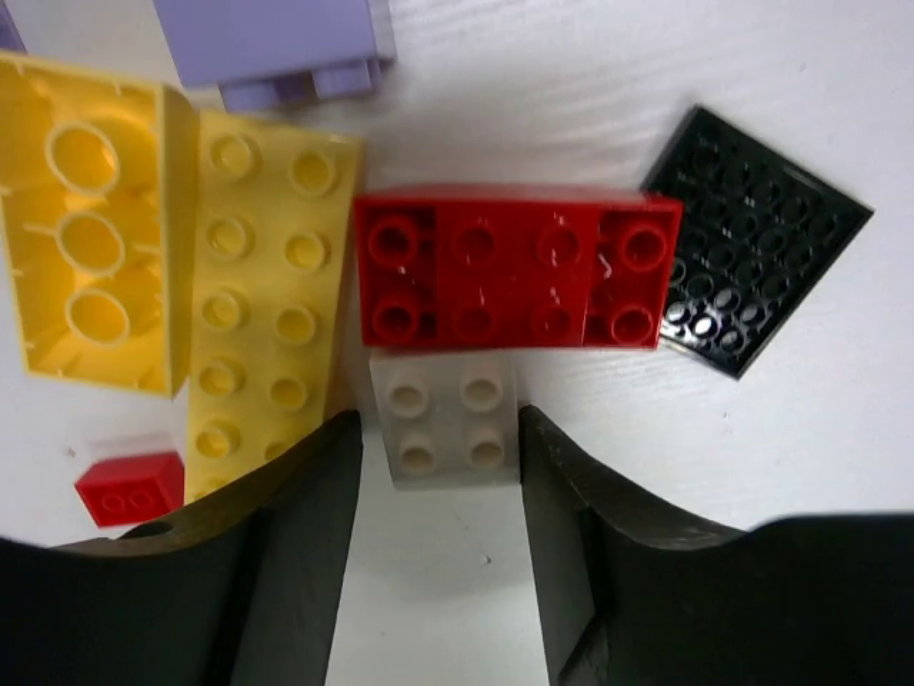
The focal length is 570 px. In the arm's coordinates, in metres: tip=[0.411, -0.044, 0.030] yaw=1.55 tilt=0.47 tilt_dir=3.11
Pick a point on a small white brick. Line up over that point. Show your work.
Small white brick: pixel (444, 420)
Spot straight below the gripper: (440, 420)
Gap right in the image ≈ 0.002 m
Gap up in the image ≈ 0.008 m
Image right, in the arm's axes = (cos(yaw), sin(yaw)) = (cos(1.55), sin(1.55)) = (0.021, 1.000)
Image up, in the arm's axes = (-sin(yaw), cos(yaw)) = (-1.000, 0.021)
Move = gap right × image right + gap up × image up = 0.002 × (0.021, 1.000) + 0.008 × (-1.000, 0.021) = (-0.008, 0.002) m
Goal = tip + move = (0.411, -0.044) + (-0.008, 0.002) = (0.403, -0.042) m
Length of the move = √((-0.008)² + 0.002²) = 0.008 m
Lined up before moving (within 0.02 m)? 0.008 < 0.02, so yes
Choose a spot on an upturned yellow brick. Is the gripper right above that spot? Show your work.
Upturned yellow brick: pixel (87, 216)
Spot straight below the gripper: (440, 420)
Gap right in the image ≈ -0.063 m
Gap up in the image ≈ 0.059 m
Image right, in the arm's axes = (cos(yaw), sin(yaw)) = (cos(1.55), sin(1.55)) = (0.021, 1.000)
Image up, in the arm's axes = (-sin(yaw), cos(yaw)) = (-1.000, 0.021)
Move = gap right × image right + gap up × image up = -0.063 × (0.021, 1.000) + 0.059 × (-1.000, 0.021) = (-0.060, -0.062) m
Goal = tip + move = (0.411, -0.044) + (-0.060, -0.062) = (0.351, -0.106) m
Length of the move = √((-0.060)² + (-0.062)²) = 0.086 m
Lined up (within 0.02 m)? 0.086 ≥ 0.02, so no
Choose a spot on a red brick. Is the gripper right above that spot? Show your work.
Red brick: pixel (514, 270)
Spot straight below the gripper: (440, 420)
Gap right in the image ≈ 0.018 m
Gap up in the image ≈ 0.045 m
Image right, in the arm's axes = (cos(yaw), sin(yaw)) = (cos(1.55), sin(1.55)) = (0.021, 1.000)
Image up, in the arm's axes = (-sin(yaw), cos(yaw)) = (-1.000, 0.021)
Move = gap right × image right + gap up × image up = 0.018 × (0.021, 1.000) + 0.045 × (-1.000, 0.021) = (-0.045, 0.019) m
Goal = tip + move = (0.411, -0.044) + (-0.045, 0.019) = (0.366, -0.025) m
Length of the move = √((-0.045)² + 0.019²) = 0.049 m
Lined up (within 0.02 m)? 0.049 ≥ 0.02, so no
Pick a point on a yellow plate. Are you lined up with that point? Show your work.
Yellow plate: pixel (270, 302)
Spot straight below the gripper: (440, 420)
Gap right in the image ≈ -0.034 m
Gap up in the image ≈ 0.039 m
Image right, in the arm's axes = (cos(yaw), sin(yaw)) = (cos(1.55), sin(1.55)) = (0.021, 1.000)
Image up, in the arm's axes = (-sin(yaw), cos(yaw)) = (-1.000, 0.021)
Move = gap right × image right + gap up × image up = -0.034 × (0.021, 1.000) + 0.039 × (-1.000, 0.021) = (-0.040, -0.033) m
Goal = tip + move = (0.411, -0.044) + (-0.040, -0.033) = (0.371, -0.077) m
Length of the move = √((-0.040)² + (-0.033)²) = 0.052 m
Lined up (within 0.02 m)? 0.052 ≥ 0.02, so no
